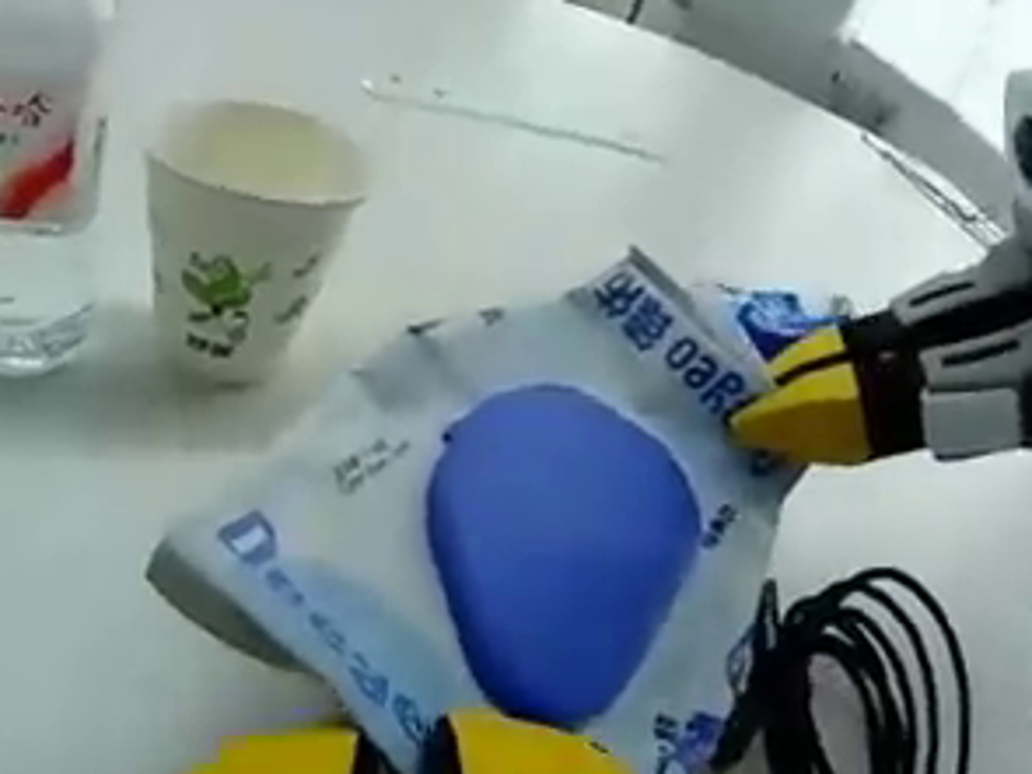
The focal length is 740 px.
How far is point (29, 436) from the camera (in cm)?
21.2
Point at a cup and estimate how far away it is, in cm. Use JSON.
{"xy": [267, 257], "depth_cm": 21.5}
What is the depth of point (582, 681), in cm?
14.2
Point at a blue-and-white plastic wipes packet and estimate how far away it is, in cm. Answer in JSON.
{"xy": [306, 565], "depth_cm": 12.4}
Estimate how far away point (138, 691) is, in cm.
17.1
